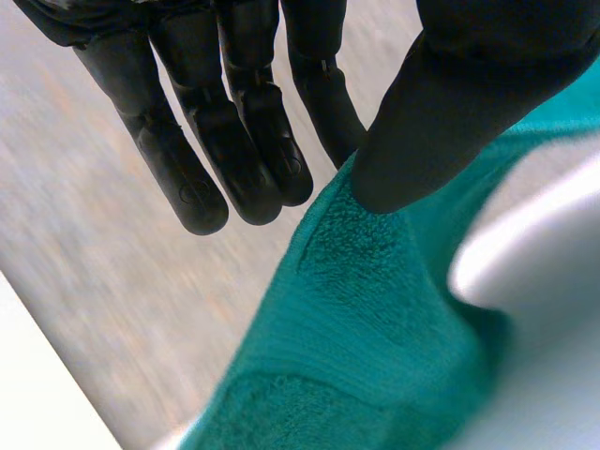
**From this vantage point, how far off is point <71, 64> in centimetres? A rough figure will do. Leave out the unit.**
61

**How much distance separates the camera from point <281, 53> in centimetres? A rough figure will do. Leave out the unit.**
66

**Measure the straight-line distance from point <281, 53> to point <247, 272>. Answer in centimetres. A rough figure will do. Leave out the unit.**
40

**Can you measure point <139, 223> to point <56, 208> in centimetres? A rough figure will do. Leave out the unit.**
13

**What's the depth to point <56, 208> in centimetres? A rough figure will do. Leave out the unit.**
61

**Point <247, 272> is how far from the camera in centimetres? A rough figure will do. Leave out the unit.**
66

